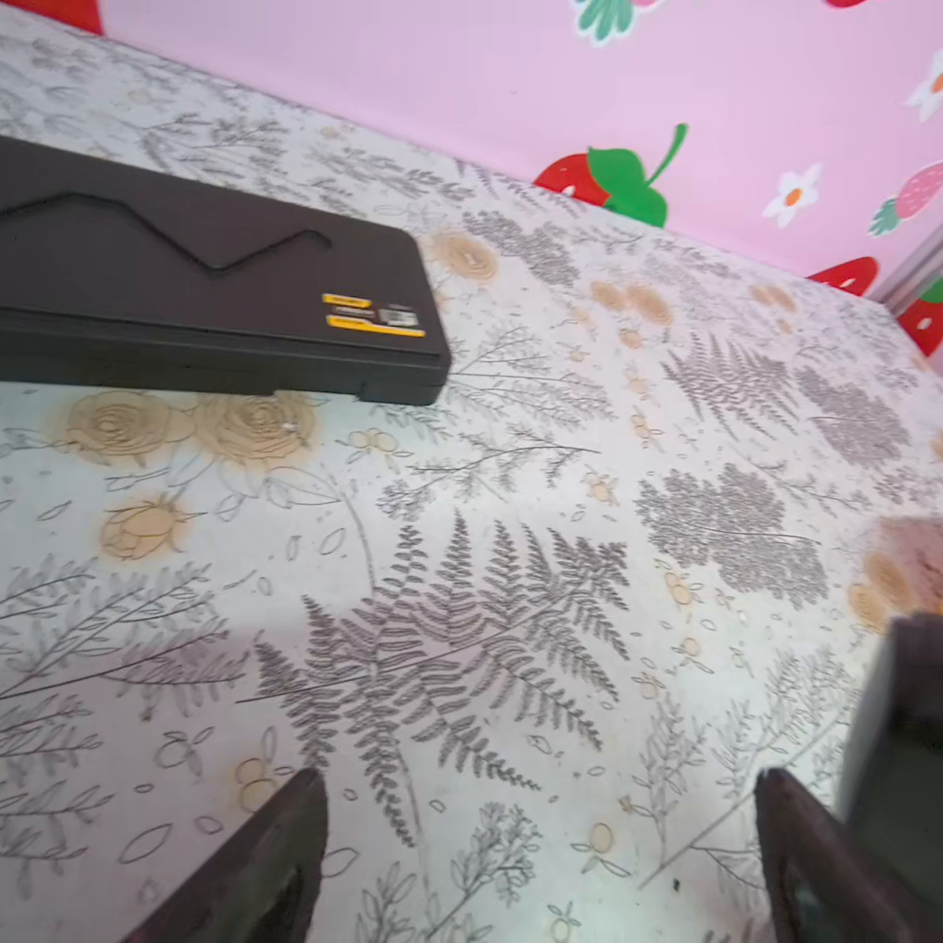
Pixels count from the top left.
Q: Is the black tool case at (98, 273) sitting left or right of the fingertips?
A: Left, no doubt.
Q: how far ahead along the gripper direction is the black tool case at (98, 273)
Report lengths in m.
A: Looks like 0.130 m.
